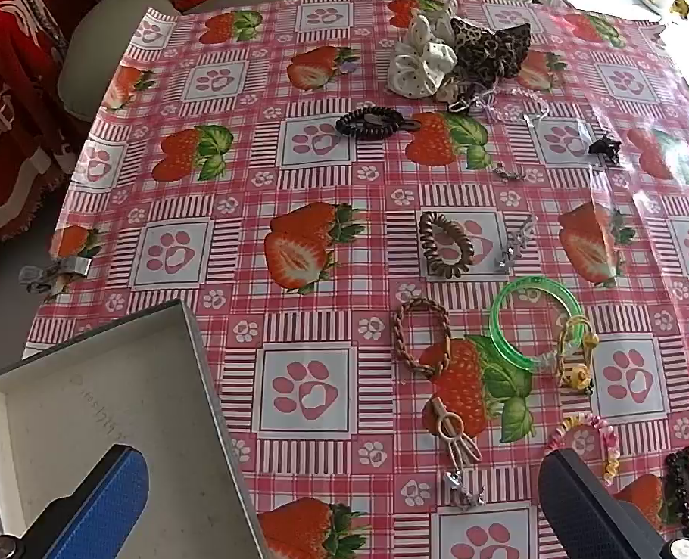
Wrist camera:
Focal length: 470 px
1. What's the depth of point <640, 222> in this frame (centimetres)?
38.1 cm.
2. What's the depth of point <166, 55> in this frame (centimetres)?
54.9 cm.
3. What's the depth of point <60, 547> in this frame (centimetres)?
6.7 cm.
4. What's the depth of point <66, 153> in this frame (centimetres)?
90.9 cm.
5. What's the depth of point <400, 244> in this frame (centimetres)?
38.5 cm.
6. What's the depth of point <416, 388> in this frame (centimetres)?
32.9 cm.
